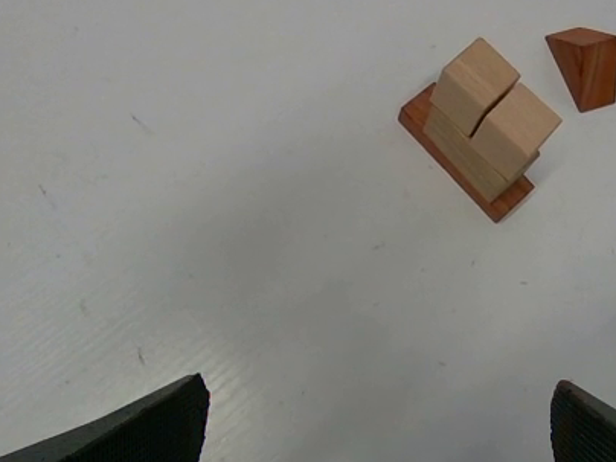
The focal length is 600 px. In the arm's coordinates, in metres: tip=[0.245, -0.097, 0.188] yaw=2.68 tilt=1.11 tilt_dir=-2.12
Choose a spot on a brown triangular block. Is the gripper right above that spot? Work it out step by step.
Brown triangular block: at (586, 52)
Going straight down, the gripper lands at: (335, 424)
Offset right in the picture ≈ 0.147 m
Offset up in the picture ≈ 0.232 m
Picture right, in the arm's axes = (cos(yaw), sin(yaw)) = (cos(2.68), sin(2.68)) = (-0.895, 0.445)
Picture up, in the arm's axes = (-sin(yaw), cos(yaw)) = (-0.445, -0.895)
Move = offset right × picture right + offset up × picture up = 0.147 × (-0.895, 0.445) + 0.232 × (-0.445, -0.895) = (-0.235, -0.142) m
New position = tip + move = (0.245, -0.097) + (-0.235, -0.142) = (0.010, -0.239) m
Length of the move = √((-0.235)² + (-0.142)²) = 0.275 m
Lined up (within 0.02 m)? 0.275 ≥ 0.02, so no
